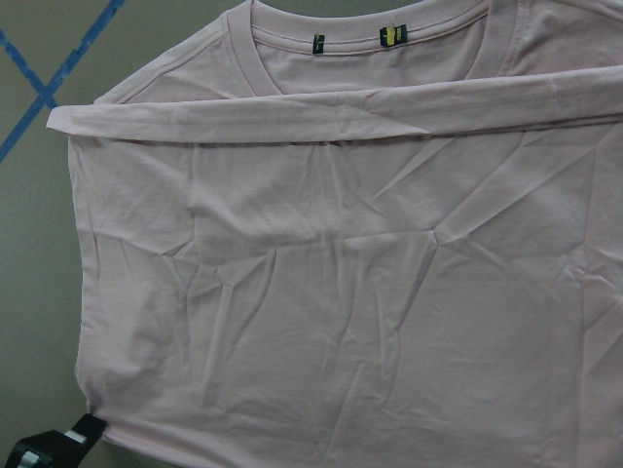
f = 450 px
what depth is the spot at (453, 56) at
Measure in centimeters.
28.5
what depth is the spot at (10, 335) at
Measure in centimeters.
43.4
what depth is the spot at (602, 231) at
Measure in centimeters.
27.3
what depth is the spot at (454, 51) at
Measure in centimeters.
28.5
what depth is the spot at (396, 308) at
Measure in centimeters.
31.8
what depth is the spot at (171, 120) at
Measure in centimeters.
34.8
